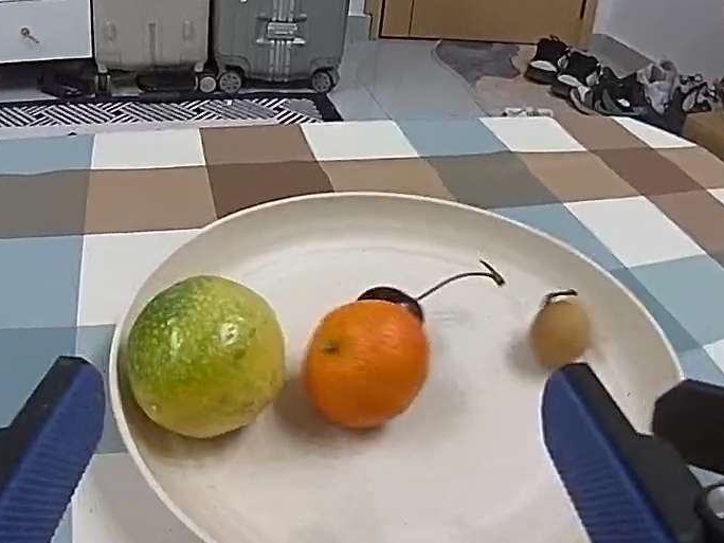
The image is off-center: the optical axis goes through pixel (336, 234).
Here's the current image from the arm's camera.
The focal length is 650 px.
Prompt: Locate the small orange citrus in 3D relative to the camera. Output x, y, z in millimetres, where the axes are x right, y down, z forward.
Response: (14, 53, 191)

